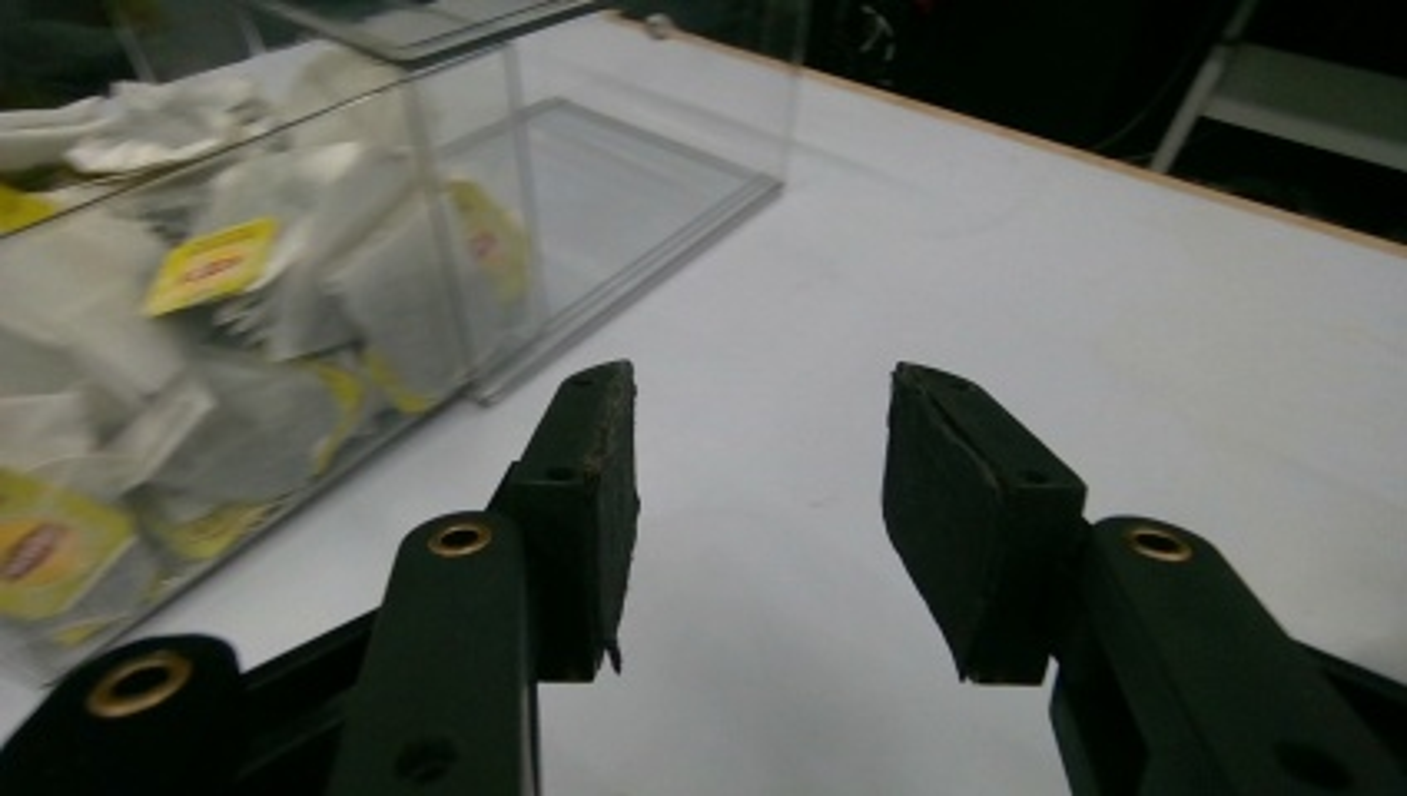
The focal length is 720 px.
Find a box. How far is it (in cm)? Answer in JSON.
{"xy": [363, 210], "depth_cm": 17.7}
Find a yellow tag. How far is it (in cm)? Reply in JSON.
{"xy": [214, 266], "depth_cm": 16.6}
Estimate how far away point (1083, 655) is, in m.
0.071
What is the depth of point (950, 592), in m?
0.084
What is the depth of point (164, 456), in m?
0.166
